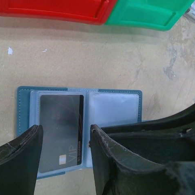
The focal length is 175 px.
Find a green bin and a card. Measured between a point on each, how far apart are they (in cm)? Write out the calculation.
Green bin: pixel (148, 14), depth ~ 21.2 cm
Card: pixel (60, 126), depth ~ 19.7 cm
Gap across the image ~ 17.1 cm
Depth gap = 21.2 - 19.7 = 1.5 cm
Distance = sqrt(gap across the image**2 + depth gap**2) = sqrt(17.1**2 + 1.5**2) = 17.2 cm
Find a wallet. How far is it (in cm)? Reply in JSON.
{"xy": [23, 109], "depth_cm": 18.4}
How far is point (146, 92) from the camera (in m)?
0.282
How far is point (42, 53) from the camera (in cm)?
19.2
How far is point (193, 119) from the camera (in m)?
0.161
